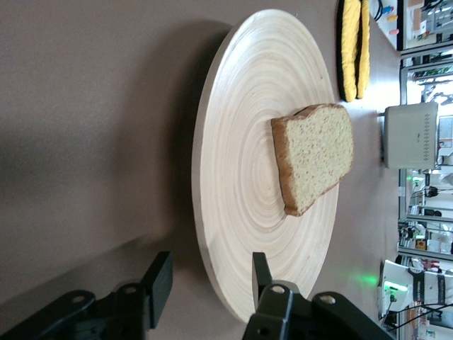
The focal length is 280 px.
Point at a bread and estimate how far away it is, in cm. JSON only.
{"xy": [313, 144], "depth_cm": 33.0}
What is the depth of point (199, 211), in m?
0.17
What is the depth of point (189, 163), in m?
0.22
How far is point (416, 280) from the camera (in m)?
1.07
